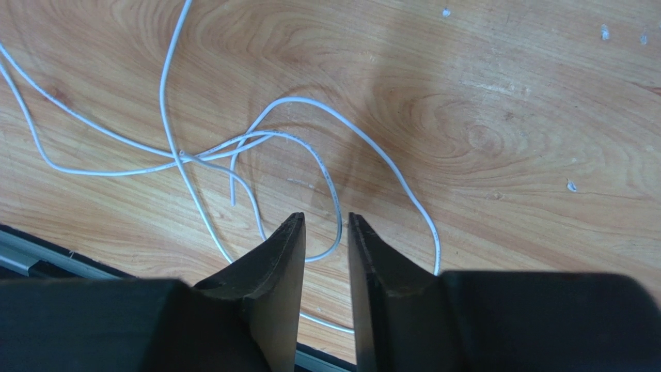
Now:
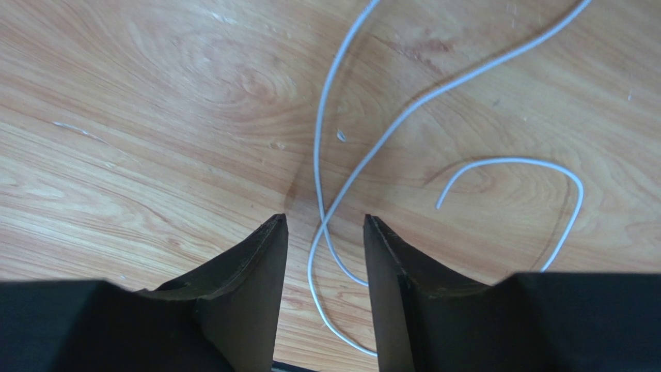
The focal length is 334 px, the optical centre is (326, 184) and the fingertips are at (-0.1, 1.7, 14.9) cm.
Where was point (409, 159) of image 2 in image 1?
[657, 210]
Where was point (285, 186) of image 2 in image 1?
[496, 235]
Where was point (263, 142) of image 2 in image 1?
[480, 194]
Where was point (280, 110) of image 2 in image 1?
[505, 163]
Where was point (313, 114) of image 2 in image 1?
[542, 166]
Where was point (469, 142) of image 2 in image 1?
out of view
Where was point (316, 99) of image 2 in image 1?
[548, 150]
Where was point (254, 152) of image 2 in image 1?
[469, 203]
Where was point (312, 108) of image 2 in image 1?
[542, 160]
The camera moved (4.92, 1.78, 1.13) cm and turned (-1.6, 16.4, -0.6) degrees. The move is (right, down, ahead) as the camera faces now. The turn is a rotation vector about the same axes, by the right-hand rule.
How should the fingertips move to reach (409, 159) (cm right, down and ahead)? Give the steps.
Match in image 1: (657, 210)
Lens distortion: small
With the camera's turn undone = (657, 210) rotated by (1.6, -16.4, 0.6) degrees = (506, 199)
Disparity in x = 506 - 409 = 97 px
Pixels from centre = 506 - 326 = 180 px
Depth = (focal length * move right - pixels from centre * move ahead) / disparity = (334 * 4.92 - 180 * 1.13) / 97 = (1643.28 - 203.4) / 97 = 1439.88 / 97 = 14.8 cm
Right of the camera = (x - centre x) * depth / focal length = (409 - 326) * 14.8 / 334 = 3.7 cm
Down from the camera = (y - centre y) * depth / focal length = (159 - 184) * 14.8 / 334 = -1.1 cm
Offset = (right, down, depth) - fingertips = (3.7, -1.1, 14.8) - (-0.1, 1.7, 14.9) = (3.8, -2.8, -0.1) cm
Is that point where the fingertips would close? no
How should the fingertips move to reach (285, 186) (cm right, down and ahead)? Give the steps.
Match in image 1: (496, 235)
Lens distortion: small
With the camera's turn undone = (496, 235) rotated by (1.6, -16.4, 0.6) degrees = (388, 222)
Disparity in x = 388 - 285 = 103 px
Pixels from centre = 388 - 326 = 62 px
Depth = (focal length * move right - pixels from centre * move ahead) / disparity = (334 * 4.92 - 62 * 1.13) / 103 = (1643.28 - 70.06) / 103 = 1573.22 / 103 = 15.3 cm
Right of the camera = (x - centre x) * depth / focal length = (285 - 326) * 15.3 / 334 = -1.9 cm
Down from the camera = (y - centre y) * depth / focal length = (186 - 184) * 15.3 / 334 = 0.1 cm
Offset = (right, down, depth) - fingertips = (-1.9, 0.1, 15.3) - (-0.1, 1.7, 14.9) = (-1.8, -1.6, 0.4) cm
Is that point where the fingertips would close? maybe
